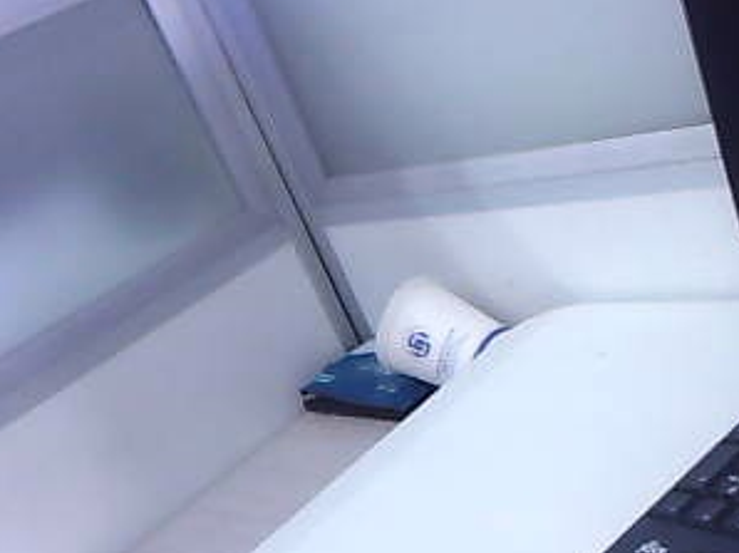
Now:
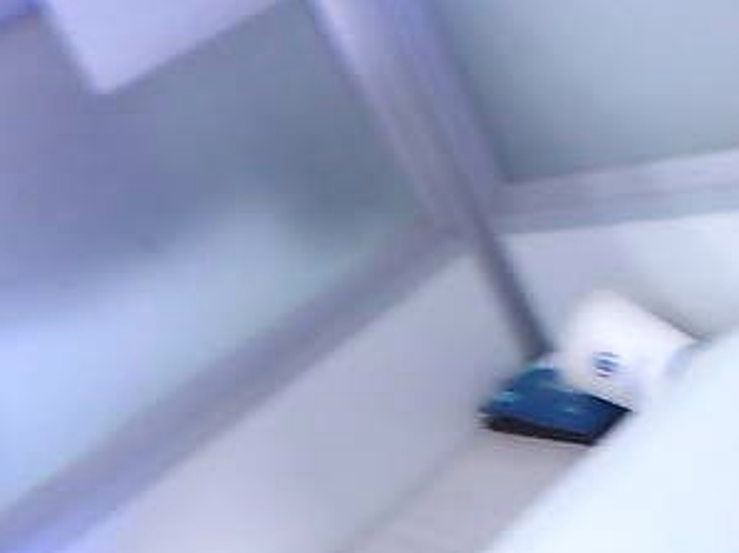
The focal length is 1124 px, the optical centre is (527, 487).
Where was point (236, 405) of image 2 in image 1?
[56, 376]
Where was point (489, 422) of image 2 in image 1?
[308, 403]
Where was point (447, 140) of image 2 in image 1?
[270, 134]
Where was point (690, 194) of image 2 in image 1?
[496, 190]
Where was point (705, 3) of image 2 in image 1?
[506, 15]
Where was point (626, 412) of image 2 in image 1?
[436, 390]
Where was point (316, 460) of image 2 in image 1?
[137, 434]
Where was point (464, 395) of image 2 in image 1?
[285, 376]
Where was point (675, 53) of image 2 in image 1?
[481, 59]
